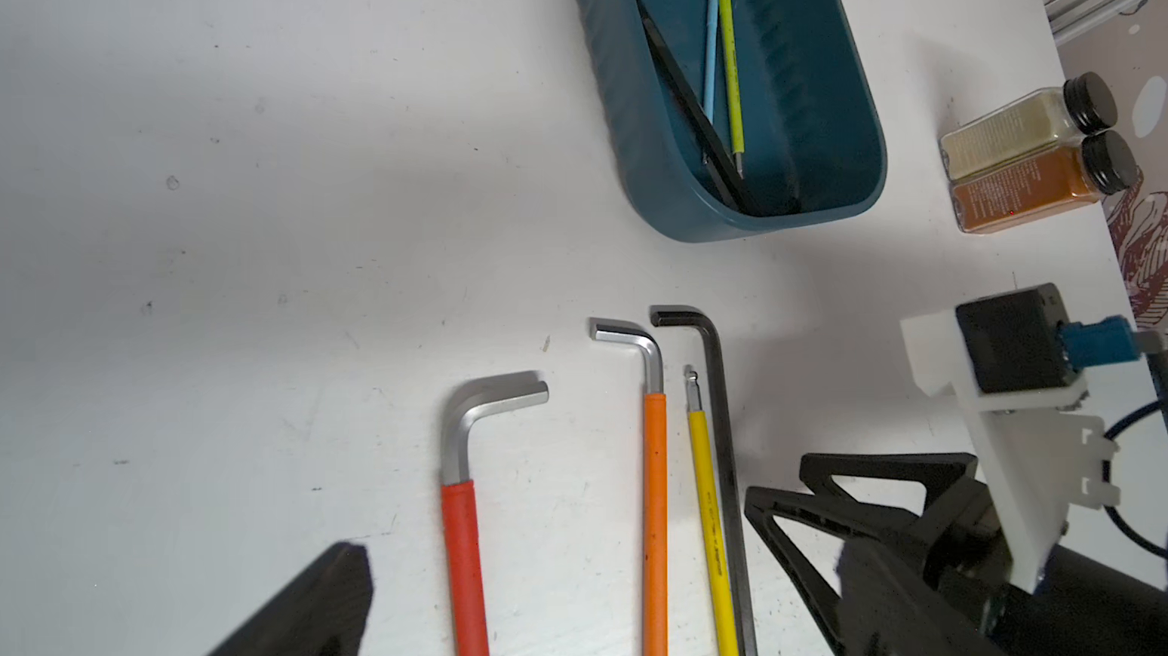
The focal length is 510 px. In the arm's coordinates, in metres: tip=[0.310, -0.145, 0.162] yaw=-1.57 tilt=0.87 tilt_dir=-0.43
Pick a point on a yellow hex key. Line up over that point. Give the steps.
Yellow hex key: pixel (717, 571)
Spot straight below the gripper: (460, 495)
Gap right in the picture ≈ 0.135 m
Gap up in the picture ≈ -0.040 m
Picture right, in the arm's axes = (cos(yaw), sin(yaw)) = (cos(-1.57), sin(-1.57)) = (0.001, -1.000)
Picture up, in the arm's axes = (-sin(yaw), cos(yaw)) = (1.000, 0.001)
Move = gap right × picture right + gap up × picture up = 0.135 × (0.001, -1.000) + (-0.040) × (1.000, 0.001) = (-0.040, -0.135) m
Target = tip + move = (0.310, -0.145) + (-0.040, -0.135) = (0.270, -0.280) m
Distance to move = √((-0.040)² + (-0.135)²) = 0.141 m
Already lined up (within 0.02 m)? 0.141 ≥ 0.02, so no
